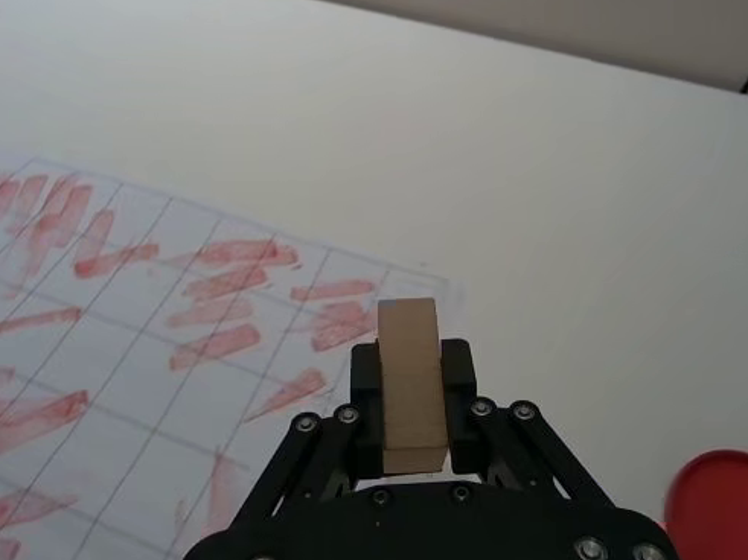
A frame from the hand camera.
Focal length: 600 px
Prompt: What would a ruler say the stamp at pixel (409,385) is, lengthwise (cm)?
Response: 4.6 cm

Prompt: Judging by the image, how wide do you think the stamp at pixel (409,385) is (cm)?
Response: 1.6 cm

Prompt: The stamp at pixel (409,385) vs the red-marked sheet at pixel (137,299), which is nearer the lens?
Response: the stamp

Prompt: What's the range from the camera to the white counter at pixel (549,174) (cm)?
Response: 35.4 cm

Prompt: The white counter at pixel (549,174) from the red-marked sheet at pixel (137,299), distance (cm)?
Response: 23.8 cm

